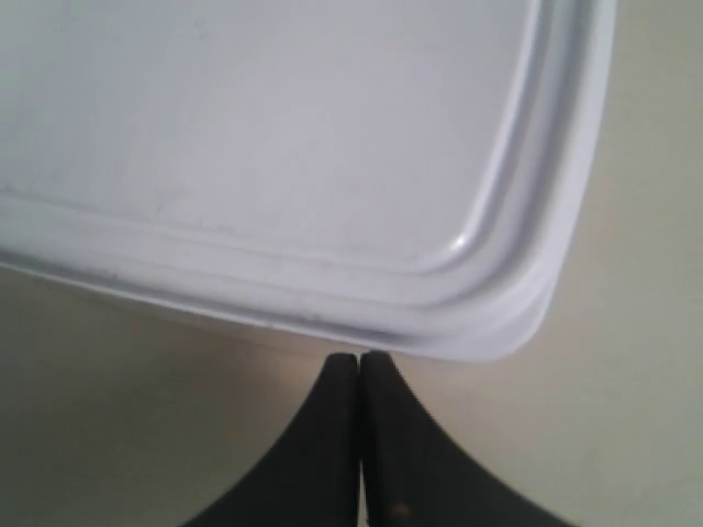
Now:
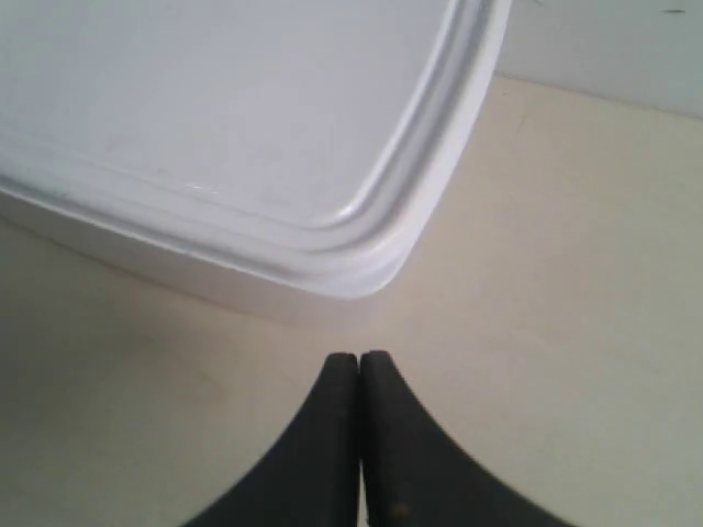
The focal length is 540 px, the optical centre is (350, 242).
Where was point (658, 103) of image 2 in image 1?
out of view
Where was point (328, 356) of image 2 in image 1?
on the gripper
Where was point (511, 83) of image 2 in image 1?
out of view
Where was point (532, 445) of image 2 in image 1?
out of view
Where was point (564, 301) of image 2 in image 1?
out of view
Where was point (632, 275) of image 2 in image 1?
out of view
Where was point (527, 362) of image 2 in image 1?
out of view
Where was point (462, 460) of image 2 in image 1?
on the gripper
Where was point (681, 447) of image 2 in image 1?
out of view
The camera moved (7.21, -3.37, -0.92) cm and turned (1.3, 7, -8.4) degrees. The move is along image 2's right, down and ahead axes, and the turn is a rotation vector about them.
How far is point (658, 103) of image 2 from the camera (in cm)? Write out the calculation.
Same point in image 1: out of view, so can't triangulate
Estimated depth ≈ 21.0 cm
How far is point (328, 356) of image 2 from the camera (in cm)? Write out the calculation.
Same point in image 1: it moves with the camera, so can't triangulate
Estimated depth ≈ 11.4 cm
